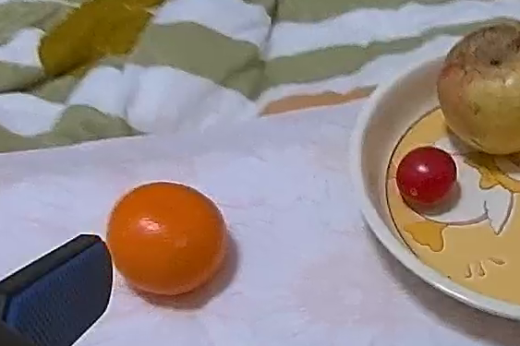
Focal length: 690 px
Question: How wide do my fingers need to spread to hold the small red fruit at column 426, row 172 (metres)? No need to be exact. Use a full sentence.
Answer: From the image, the width of the small red fruit at column 426, row 172 is estimated at 0.03 m.

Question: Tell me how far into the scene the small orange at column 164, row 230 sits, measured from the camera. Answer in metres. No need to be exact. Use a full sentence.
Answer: The small orange at column 164, row 230 lies at roughly 0.31 m from the camera.

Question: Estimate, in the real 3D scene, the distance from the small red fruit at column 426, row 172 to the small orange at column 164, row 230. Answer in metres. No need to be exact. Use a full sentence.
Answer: Between the small red fruit at column 426, row 172 and the small orange at column 164, row 230, the distance is 0.13 m.

